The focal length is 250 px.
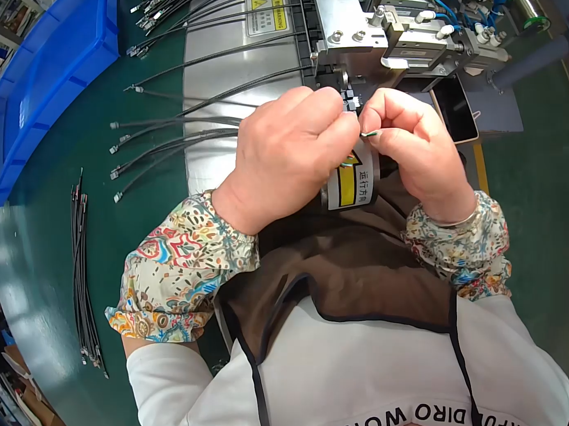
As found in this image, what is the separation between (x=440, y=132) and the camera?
0.511 feet

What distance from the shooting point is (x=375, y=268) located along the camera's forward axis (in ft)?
0.825

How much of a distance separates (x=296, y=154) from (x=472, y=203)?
6.52 inches

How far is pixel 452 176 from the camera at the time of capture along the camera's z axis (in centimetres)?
15.7

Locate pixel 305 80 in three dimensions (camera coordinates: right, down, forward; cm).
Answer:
(2.0, -14.8, 25.4)

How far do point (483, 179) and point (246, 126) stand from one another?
1.397 metres

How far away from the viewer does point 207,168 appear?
0.912 feet

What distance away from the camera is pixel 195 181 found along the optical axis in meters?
0.280

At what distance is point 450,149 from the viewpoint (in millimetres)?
154

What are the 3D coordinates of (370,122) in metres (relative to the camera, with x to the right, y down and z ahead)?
(0.066, -0.071, 0.180)

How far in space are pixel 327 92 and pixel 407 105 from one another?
0.071 metres

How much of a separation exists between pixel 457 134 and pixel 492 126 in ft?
0.764

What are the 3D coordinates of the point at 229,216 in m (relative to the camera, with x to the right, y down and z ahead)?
(-0.043, 0.003, 0.196)

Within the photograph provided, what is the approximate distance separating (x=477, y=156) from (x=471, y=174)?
0.381ft

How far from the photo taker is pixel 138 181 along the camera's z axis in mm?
316

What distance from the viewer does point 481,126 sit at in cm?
36.6

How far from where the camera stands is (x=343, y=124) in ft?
0.489
